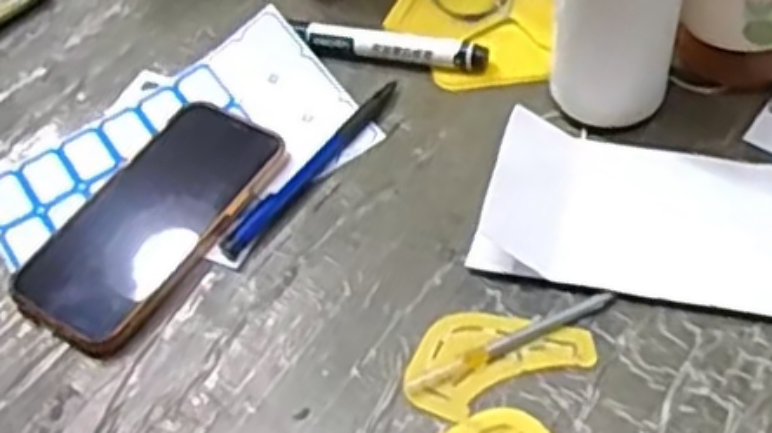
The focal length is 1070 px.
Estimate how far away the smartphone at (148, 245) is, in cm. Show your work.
Edges: (247, 121), (53, 333)
True size parallel to the image plane: about 15.0 cm
Size in pixels = sqrt((247 - 53)^2 + (333 - 121)^2) = 287 px
Depth = focal length * true size / size in pixels = 1070 * 15.0 / 287 = 55.9 cm
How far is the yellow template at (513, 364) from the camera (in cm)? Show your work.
Edges: (408, 402), (585, 329)
True size parallel to the image plane: about 8.9 cm
Size in pixels = sqrt((585 - 408)^2 + (402 - 329)^2) = 191 px
Depth = focal length * true size / size in pixels = 1070 * 8.9 / 191 = 49.9 cm
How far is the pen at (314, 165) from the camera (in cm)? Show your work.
Edges: (225, 254), (396, 83)
True size parallel to the image plane: about 13.1 cm
Size in pixels = sqrt((396 - 225)^2 + (254 - 83)^2) = 242 px
Depth = focal length * true size / size in pixels = 1070 * 13.1 / 242 = 57.9 cm
